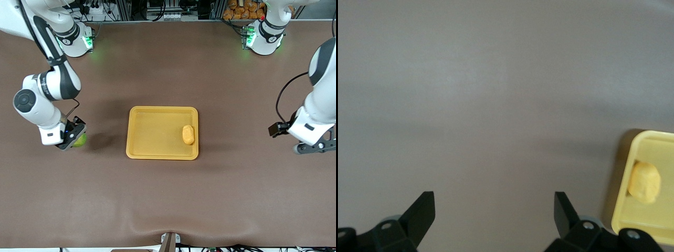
1. the spot at (654, 173) further than 60 centimeters from cam
no
2. what is distance of the tray located at (657, 217) to the camera
Measure in cm.
48.5
3. Say the depth of the spot at (579, 196). Measure in cm.
49.1
4. Along the viewing direction, how far away is the spot at (458, 126) (cm)?
49.0
5. Give me the depth of the spot at (417, 58). Measure in cm.
47.1
6. Depth reading at the spot at (447, 154) (cm)?
50.6
